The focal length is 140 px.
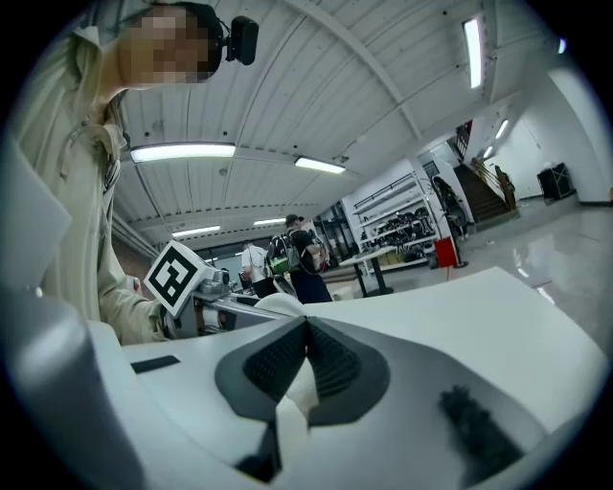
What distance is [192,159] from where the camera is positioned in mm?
1599

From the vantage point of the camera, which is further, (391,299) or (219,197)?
(219,197)

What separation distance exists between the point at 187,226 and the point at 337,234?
4.560 metres

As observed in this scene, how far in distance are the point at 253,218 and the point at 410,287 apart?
4.138 metres

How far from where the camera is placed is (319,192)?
4157mm

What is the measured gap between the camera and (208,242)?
392.3 centimetres

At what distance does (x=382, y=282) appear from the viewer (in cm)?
224.5

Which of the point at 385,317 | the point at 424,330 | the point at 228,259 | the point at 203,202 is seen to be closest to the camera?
the point at 424,330

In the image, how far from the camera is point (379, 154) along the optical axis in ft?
9.906

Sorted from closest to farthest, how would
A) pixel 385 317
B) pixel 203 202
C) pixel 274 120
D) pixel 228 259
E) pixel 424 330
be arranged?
pixel 424 330 → pixel 385 317 → pixel 274 120 → pixel 203 202 → pixel 228 259

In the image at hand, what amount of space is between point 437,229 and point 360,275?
6.020 ft

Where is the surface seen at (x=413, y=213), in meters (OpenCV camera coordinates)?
(2.240, -0.653, 2.677)

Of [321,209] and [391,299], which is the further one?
[321,209]

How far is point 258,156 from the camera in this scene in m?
1.975

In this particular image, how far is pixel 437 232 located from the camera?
7.573ft

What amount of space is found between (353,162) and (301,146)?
1.507 metres

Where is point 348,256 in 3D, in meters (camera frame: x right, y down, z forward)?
(1.383, 0.415, 4.972)

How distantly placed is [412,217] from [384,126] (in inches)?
75.76

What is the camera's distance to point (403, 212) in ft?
9.861

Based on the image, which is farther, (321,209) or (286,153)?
(321,209)

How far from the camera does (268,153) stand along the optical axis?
2.091 metres

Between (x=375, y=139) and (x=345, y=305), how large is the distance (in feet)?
10.993

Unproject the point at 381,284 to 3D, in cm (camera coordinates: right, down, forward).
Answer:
(123.1, 68.6, 224.7)
